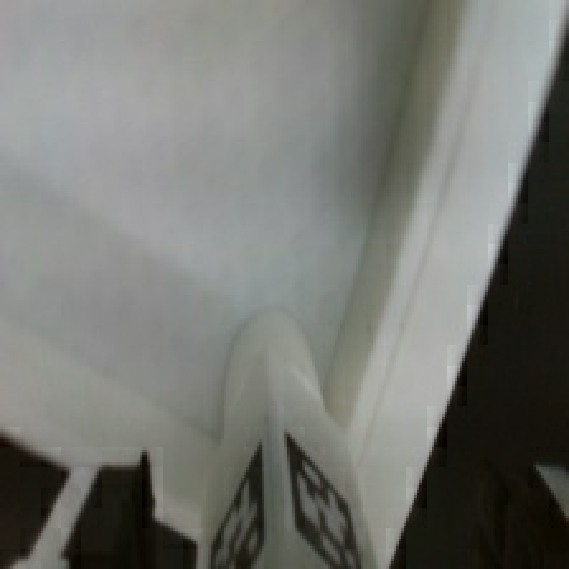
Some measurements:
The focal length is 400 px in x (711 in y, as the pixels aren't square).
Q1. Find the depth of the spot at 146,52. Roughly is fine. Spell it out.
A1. one hundred twenty-four millimetres

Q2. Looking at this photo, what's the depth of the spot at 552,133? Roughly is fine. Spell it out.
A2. one hundred forty-six millimetres

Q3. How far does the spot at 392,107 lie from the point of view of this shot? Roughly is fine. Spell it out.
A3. one hundred thirty-four millimetres

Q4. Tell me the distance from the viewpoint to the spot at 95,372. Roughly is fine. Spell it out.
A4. one hundred thirty-eight millimetres

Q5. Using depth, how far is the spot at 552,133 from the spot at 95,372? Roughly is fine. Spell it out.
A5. one hundred sixty-nine millimetres

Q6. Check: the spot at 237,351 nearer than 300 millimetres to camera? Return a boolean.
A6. true

